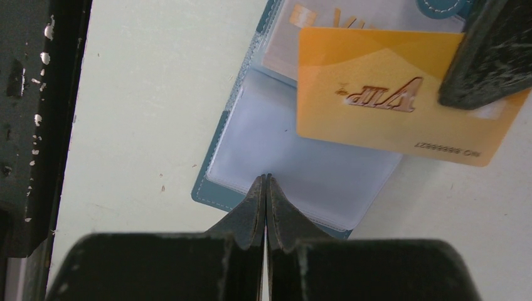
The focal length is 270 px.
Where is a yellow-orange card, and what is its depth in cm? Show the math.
Position in the image: (372, 71)
Edges: (399, 151), (419, 32)
Span in pixels = √((419 - 399)² + (151 - 32)²) = 121 px
Real span ≈ 5.0 cm
Distance from the camera = focal length × real span / span in pixels = 270 × 5.0 / 121 = 11.2 cm
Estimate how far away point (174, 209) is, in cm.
16.9
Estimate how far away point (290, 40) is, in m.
0.13
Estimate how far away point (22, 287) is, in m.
0.18
